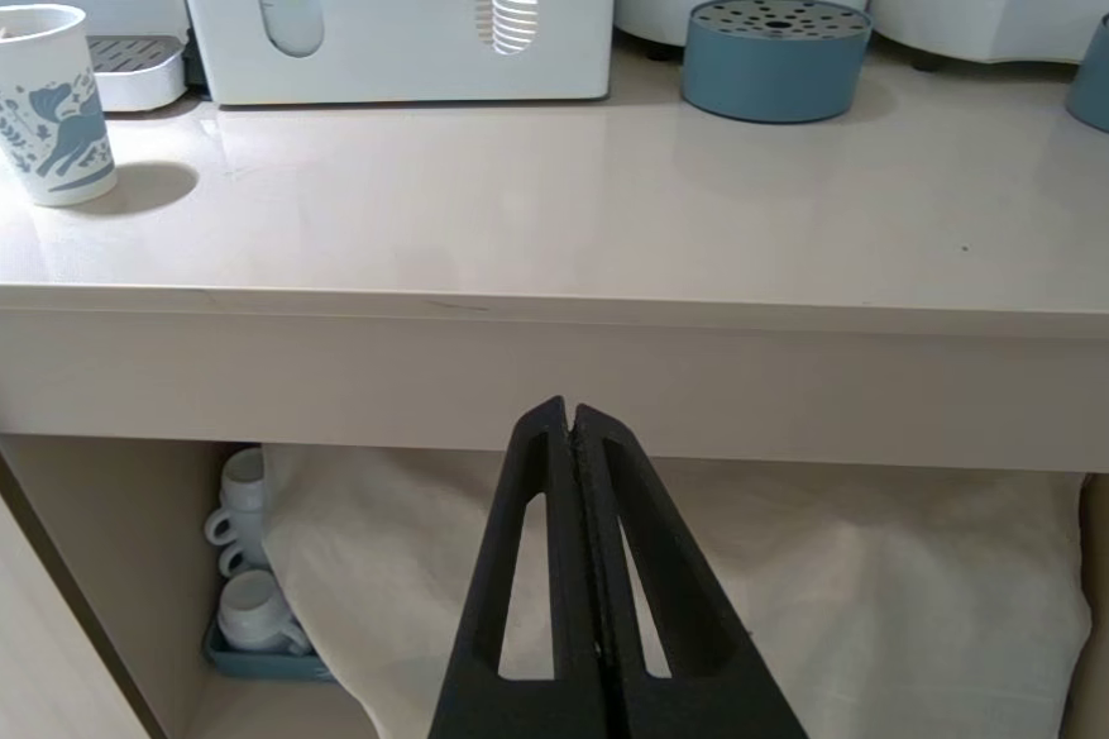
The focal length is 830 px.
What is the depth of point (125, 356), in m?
0.432
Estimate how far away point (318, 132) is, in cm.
54.4
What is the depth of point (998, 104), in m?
0.560
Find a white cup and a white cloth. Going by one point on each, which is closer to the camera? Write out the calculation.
White cup: pixel (259, 624), depth ≈ 76.6 cm
White cloth: pixel (894, 567), depth ≈ 64.9 cm
Compare the depths: 64.9 < 76.6
Answer: white cloth
